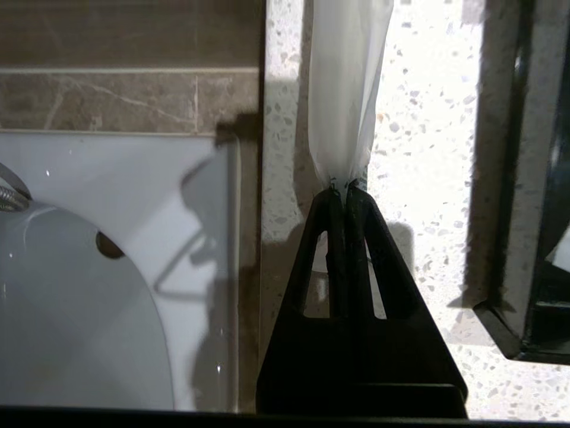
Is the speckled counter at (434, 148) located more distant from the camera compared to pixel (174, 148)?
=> Nope.
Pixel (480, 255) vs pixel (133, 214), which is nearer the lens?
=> Pixel (480, 255).
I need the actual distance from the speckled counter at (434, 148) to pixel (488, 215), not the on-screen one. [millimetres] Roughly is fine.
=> 40 mm.
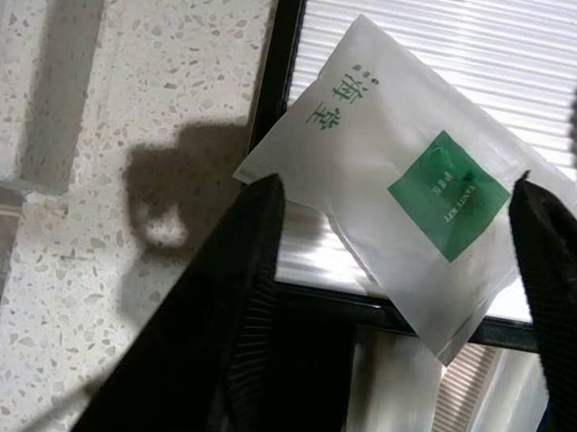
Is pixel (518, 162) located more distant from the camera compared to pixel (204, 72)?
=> Nope.
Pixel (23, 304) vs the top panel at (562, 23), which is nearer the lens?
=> The top panel at (562, 23).
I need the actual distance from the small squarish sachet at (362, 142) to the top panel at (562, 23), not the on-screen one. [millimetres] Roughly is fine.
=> 98 mm.
